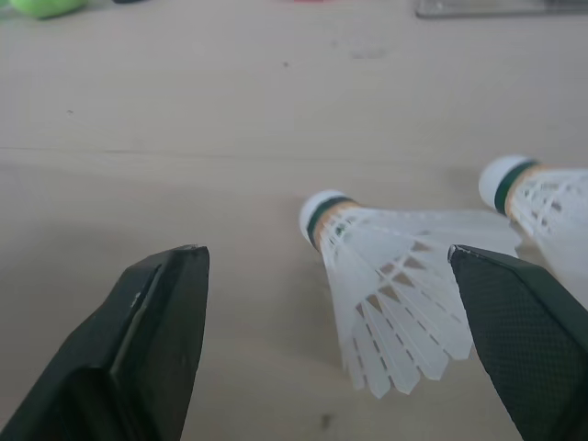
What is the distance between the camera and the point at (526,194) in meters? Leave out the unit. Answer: 0.155
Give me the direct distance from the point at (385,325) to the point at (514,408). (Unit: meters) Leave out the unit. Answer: 0.063
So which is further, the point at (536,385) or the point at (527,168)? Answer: point at (527,168)
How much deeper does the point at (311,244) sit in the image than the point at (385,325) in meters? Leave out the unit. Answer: 0.035
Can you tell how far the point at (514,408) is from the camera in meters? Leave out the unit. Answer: 0.073
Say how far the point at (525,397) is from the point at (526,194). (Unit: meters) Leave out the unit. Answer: 0.112
